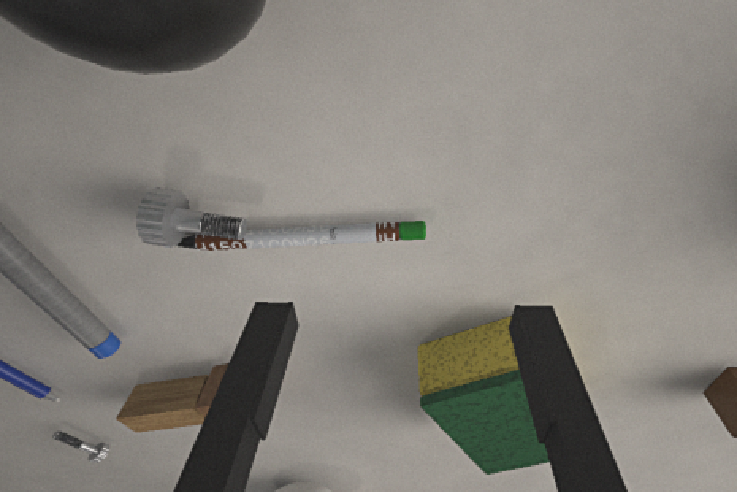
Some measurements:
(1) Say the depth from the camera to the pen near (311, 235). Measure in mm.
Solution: roughly 170 millimetres
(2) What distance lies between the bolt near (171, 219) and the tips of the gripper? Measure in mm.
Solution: roughly 115 millimetres
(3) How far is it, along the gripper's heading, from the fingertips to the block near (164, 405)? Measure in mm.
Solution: roughly 61 millimetres
